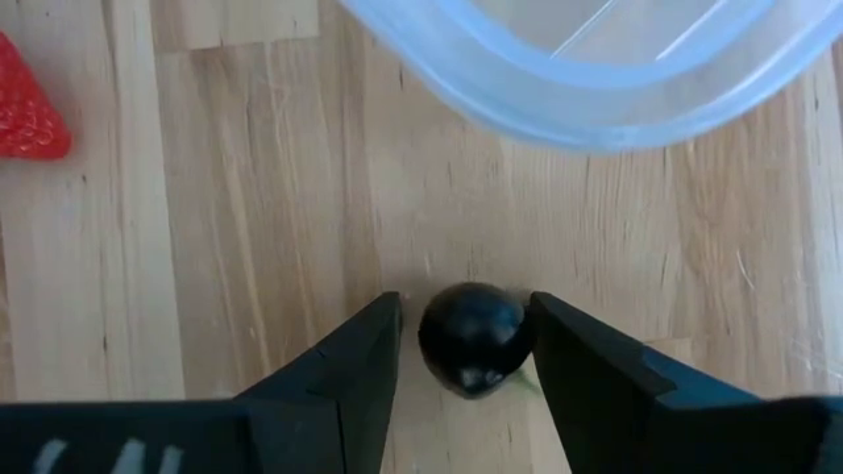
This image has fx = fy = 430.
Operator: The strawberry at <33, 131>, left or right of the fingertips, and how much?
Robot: 10.2 cm left
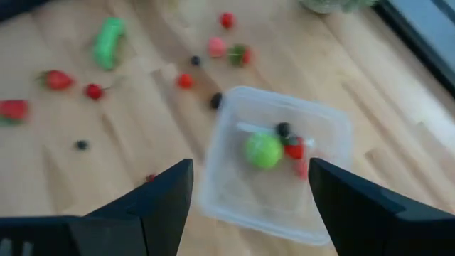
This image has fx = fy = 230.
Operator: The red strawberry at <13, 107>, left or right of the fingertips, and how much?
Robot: 34.4 cm left
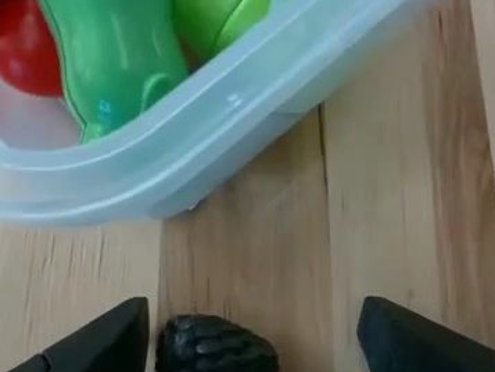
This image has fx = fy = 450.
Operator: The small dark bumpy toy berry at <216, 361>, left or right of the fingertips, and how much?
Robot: 1.2 cm left
